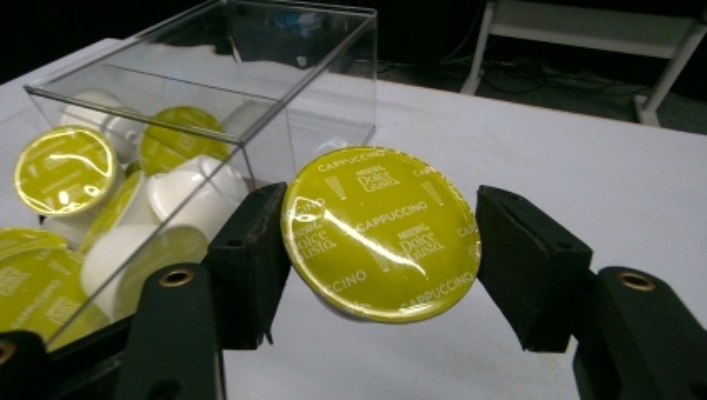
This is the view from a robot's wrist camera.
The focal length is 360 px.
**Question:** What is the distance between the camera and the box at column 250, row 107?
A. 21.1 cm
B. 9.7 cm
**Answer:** A

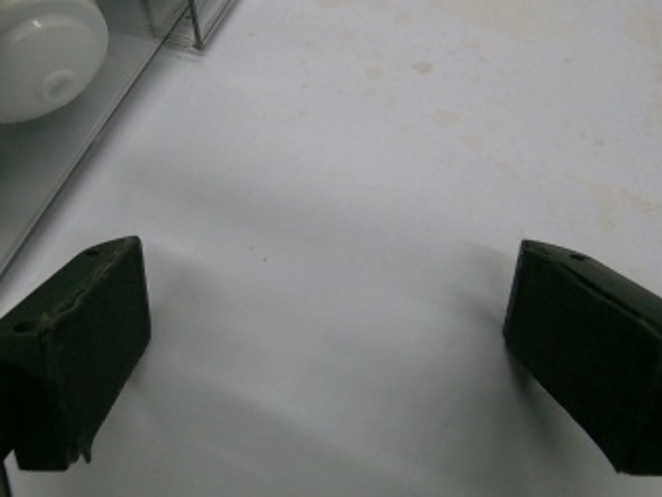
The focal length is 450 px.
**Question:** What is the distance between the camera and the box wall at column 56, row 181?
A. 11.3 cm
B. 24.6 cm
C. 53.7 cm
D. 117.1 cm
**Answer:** A

